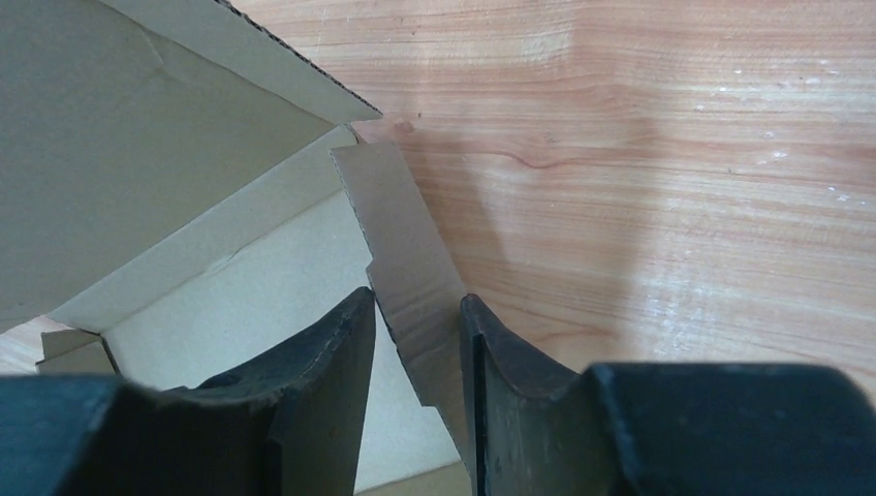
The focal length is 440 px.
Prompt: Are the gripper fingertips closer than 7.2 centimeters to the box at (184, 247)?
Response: No.

